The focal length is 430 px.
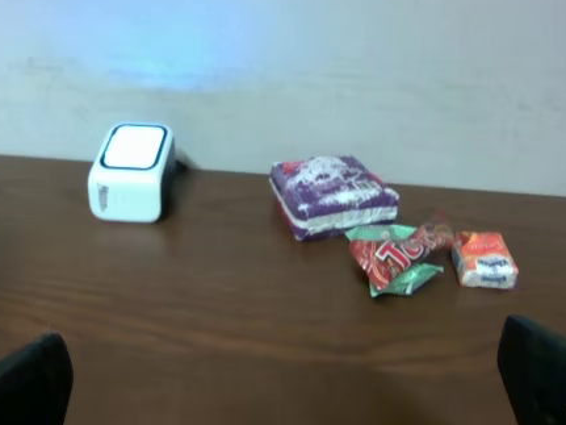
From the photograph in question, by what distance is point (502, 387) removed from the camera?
1.142 ft

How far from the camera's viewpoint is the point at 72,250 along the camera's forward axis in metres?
0.471

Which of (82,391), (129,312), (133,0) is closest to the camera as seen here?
(82,391)

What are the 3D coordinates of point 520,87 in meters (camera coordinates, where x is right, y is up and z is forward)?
(0.319, 0.167, 0.572)

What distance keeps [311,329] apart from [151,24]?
0.446 metres

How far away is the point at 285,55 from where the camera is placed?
1.874 ft

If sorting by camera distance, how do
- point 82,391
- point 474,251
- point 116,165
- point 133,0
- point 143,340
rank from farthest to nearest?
point 133,0
point 116,165
point 474,251
point 143,340
point 82,391

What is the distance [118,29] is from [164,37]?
6.4cm

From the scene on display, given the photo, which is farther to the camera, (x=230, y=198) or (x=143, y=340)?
(x=230, y=198)

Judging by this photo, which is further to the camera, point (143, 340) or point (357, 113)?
point (357, 113)

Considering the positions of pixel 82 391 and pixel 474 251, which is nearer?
pixel 82 391

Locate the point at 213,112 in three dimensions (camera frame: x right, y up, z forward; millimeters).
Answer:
(-101, 146, 618)

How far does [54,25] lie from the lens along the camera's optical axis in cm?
57.1

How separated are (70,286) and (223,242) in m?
0.168

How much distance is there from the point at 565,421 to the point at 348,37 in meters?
0.545

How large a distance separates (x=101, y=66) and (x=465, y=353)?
575 mm

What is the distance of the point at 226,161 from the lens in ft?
2.151

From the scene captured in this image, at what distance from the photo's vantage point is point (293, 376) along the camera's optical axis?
1.133ft

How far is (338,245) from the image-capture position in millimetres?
507

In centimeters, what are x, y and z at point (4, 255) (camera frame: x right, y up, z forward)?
(-30.5, -4.8, 45.7)

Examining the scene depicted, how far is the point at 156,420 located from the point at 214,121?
426 millimetres

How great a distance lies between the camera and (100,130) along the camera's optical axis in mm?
644

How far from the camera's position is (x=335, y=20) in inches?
21.49
